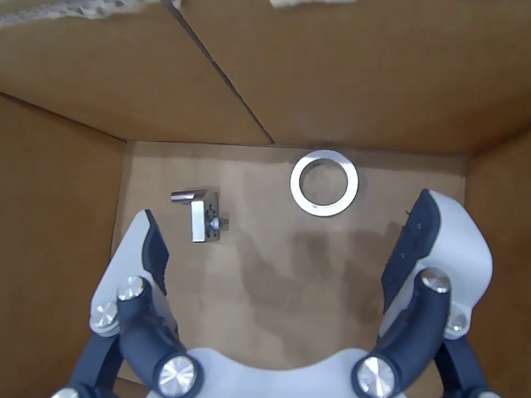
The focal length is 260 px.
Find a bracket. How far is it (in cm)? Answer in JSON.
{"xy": [199, 216], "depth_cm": 20.0}
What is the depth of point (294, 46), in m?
0.090
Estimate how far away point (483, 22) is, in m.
0.066
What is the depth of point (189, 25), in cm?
8.5
